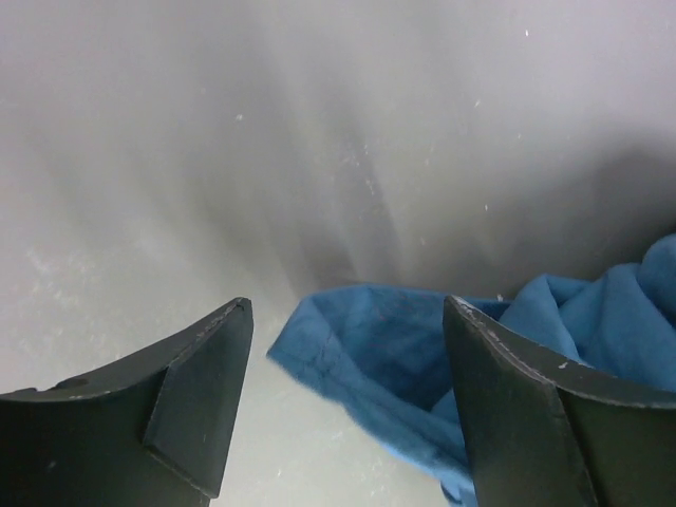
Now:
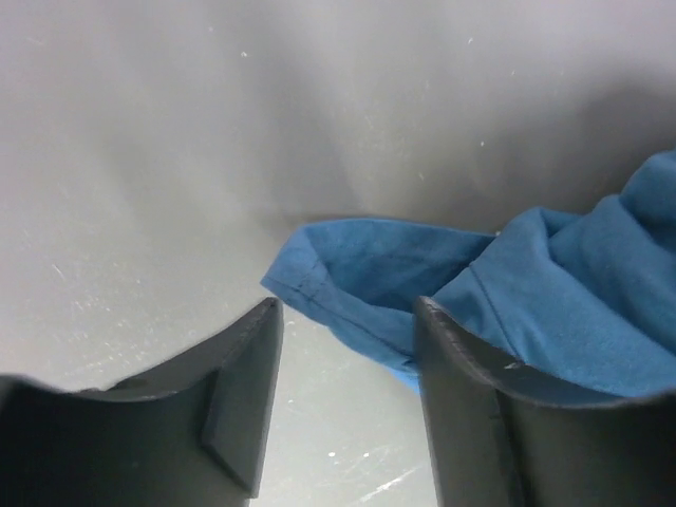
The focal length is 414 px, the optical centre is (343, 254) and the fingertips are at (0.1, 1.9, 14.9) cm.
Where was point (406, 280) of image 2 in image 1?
[405, 348]
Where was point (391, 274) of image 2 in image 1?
[390, 342]
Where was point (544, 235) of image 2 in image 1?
[554, 304]
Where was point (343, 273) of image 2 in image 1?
[350, 343]
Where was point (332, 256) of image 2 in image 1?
[339, 326]
